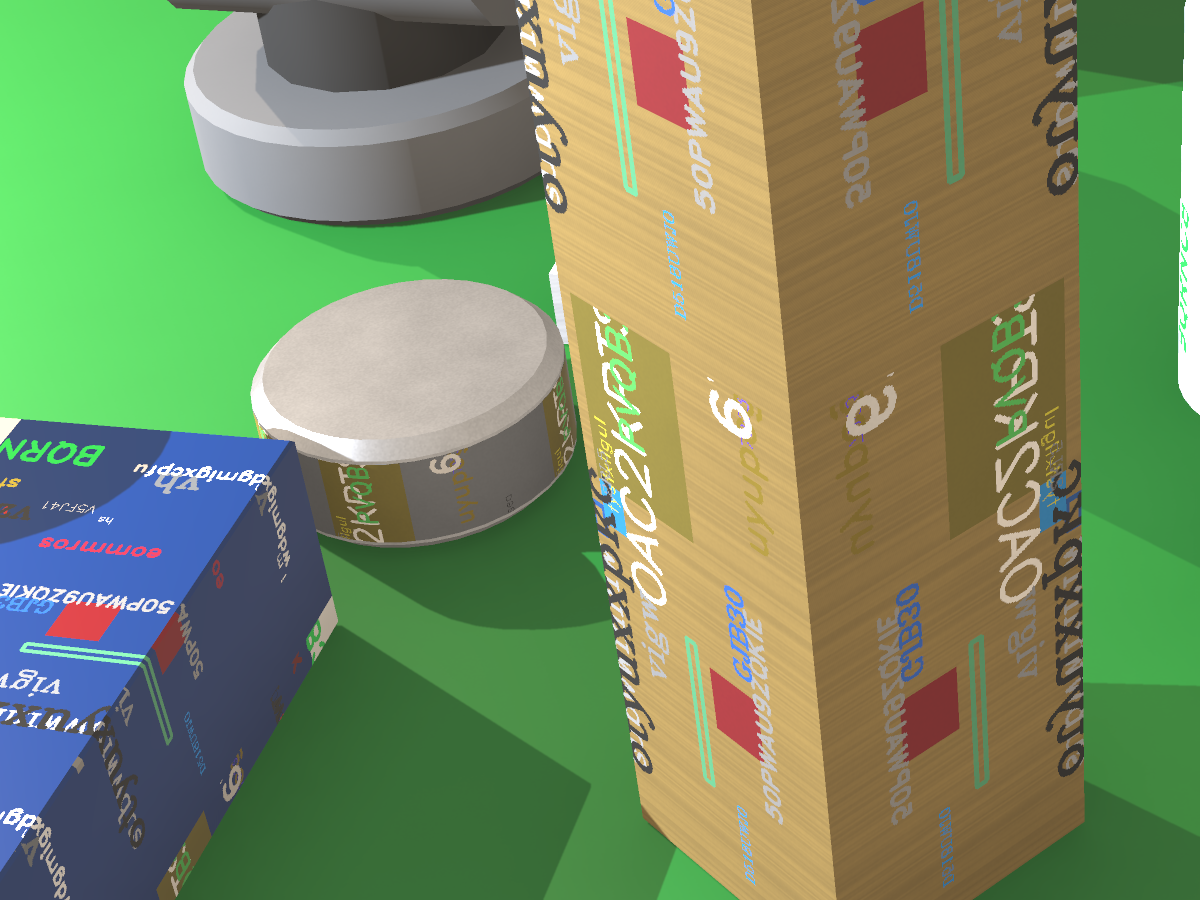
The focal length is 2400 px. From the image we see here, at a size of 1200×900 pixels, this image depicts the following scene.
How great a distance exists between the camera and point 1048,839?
0.51 m

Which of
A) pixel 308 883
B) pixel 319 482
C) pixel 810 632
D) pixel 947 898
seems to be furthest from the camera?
pixel 319 482

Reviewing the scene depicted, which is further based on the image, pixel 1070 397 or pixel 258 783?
pixel 258 783

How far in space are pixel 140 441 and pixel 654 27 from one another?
0.24m

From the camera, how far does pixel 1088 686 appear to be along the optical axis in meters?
0.55

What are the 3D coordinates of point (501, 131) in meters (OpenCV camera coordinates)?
(-0.031, -0.101, 0.762)

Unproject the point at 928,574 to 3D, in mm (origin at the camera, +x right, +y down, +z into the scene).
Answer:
(61, 23, 448)

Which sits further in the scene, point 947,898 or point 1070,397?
point 947,898

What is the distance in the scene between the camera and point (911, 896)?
1.604 feet

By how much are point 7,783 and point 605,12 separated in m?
0.20

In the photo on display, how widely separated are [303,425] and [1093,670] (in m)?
0.21

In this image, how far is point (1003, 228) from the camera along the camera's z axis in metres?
0.42

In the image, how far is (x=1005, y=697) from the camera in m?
0.48

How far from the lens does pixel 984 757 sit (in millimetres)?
484

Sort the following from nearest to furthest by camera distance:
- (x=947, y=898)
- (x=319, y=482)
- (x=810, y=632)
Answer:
(x=810, y=632) < (x=947, y=898) < (x=319, y=482)

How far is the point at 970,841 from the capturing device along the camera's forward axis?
0.49 m

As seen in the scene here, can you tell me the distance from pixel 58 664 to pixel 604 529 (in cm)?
12.4

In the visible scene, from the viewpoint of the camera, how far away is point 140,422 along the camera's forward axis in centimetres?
69.4

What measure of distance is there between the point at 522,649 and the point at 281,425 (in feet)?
0.30

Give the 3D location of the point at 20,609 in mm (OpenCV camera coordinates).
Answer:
(-129, 35, 532)

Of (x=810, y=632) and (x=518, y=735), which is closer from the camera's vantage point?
(x=810, y=632)

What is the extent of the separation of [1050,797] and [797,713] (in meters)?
0.08

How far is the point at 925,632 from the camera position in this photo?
45.5 cm
